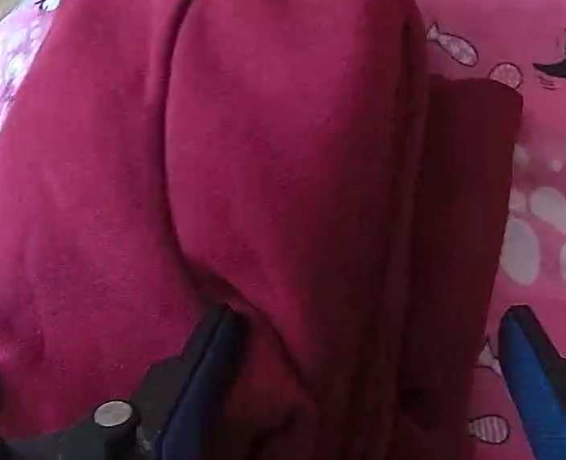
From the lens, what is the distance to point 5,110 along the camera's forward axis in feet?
1.007

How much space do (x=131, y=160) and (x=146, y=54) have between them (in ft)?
0.122

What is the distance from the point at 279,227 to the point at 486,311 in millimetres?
65

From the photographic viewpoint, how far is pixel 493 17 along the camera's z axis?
17.3cm

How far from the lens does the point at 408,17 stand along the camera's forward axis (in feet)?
0.431

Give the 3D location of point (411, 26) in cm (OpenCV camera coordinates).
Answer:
(3.6, -5.9, 13.2)

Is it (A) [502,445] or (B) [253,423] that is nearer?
(B) [253,423]

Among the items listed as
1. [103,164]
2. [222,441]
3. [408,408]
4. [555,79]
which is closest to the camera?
[222,441]

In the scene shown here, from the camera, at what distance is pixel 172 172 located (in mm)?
127

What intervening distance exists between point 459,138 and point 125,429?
121mm

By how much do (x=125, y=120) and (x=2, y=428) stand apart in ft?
0.351

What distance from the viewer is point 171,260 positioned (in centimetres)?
12.2

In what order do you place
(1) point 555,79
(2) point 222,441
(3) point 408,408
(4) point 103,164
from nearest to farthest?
(2) point 222,441, (3) point 408,408, (4) point 103,164, (1) point 555,79

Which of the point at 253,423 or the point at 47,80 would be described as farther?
the point at 47,80

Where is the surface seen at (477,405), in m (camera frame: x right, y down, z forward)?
(0.054, 0.052, 0.130)

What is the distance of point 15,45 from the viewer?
13.30 inches

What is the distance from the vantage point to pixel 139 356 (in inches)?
4.72

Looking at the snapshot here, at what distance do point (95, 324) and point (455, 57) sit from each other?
16.2 centimetres

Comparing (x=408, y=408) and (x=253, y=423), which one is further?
(x=408, y=408)

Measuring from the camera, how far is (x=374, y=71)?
0.392 feet

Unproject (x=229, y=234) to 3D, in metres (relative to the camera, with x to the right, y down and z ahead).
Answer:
(-0.012, 0.001, 0.115)

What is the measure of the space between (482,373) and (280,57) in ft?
0.350

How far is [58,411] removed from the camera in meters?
0.126
